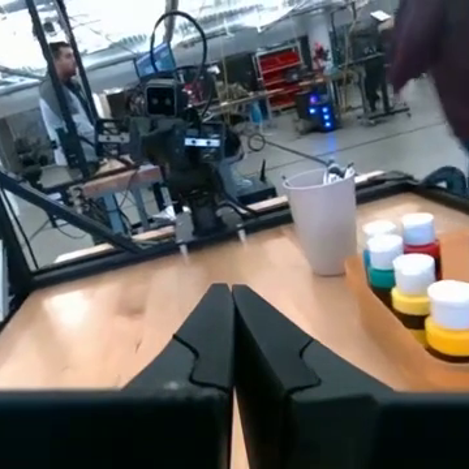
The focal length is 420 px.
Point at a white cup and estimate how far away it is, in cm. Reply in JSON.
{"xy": [323, 206], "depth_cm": 50.4}
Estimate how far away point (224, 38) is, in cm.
518.5
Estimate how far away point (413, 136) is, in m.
4.65
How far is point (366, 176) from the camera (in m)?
0.90
